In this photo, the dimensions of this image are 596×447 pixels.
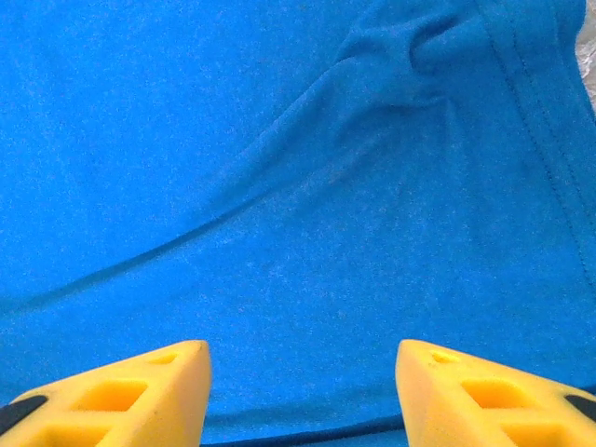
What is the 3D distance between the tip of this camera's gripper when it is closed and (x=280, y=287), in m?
0.08

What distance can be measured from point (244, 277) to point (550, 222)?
0.440 feet

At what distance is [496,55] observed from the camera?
14.1 cm

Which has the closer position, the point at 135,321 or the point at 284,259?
the point at 284,259

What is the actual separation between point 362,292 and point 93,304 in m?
0.16

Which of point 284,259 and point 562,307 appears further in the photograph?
point 284,259

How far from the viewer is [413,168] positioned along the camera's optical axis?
0.505 ft

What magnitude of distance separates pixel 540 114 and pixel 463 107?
0.092 feet

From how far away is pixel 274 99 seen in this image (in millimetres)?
173

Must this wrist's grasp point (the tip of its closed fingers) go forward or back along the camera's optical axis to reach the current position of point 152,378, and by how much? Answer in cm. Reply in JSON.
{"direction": "back", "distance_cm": 2.3}

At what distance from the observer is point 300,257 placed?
171mm

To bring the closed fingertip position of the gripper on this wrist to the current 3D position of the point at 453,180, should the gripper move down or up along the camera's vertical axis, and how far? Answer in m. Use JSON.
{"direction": "up", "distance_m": 0.052}

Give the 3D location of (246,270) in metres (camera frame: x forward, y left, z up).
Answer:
(0.181, 0.027, -0.025)

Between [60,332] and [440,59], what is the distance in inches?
10.09

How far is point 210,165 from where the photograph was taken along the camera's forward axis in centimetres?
18.5

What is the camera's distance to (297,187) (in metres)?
0.17

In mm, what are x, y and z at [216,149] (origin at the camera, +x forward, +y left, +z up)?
(184, 43, 36)

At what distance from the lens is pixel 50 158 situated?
0.22m

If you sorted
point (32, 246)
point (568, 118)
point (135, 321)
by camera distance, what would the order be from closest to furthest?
1. point (568, 118)
2. point (135, 321)
3. point (32, 246)

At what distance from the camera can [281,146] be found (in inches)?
6.72

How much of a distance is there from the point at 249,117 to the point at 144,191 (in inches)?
2.86

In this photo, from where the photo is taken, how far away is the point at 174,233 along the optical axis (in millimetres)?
194

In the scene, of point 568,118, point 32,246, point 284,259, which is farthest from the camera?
point 32,246

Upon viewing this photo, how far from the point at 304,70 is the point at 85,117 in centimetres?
13.6

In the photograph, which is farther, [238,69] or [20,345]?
[20,345]

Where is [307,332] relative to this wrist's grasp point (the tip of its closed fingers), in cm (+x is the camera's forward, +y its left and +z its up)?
(7.8, -0.2, -1.8)

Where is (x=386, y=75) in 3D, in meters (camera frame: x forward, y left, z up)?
(0.154, -0.036, 0.061)
